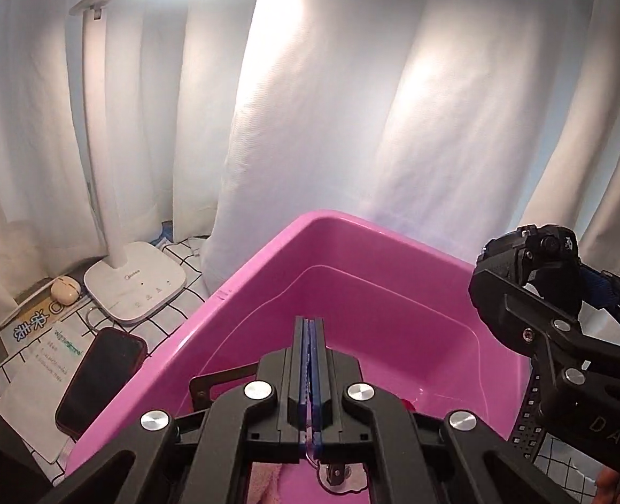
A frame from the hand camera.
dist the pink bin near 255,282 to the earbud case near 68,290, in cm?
33.6
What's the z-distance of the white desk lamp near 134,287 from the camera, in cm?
42.0
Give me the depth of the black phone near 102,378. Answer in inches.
12.4
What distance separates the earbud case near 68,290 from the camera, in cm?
38.4
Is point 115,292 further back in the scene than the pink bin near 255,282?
yep
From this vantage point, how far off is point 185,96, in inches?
14.2
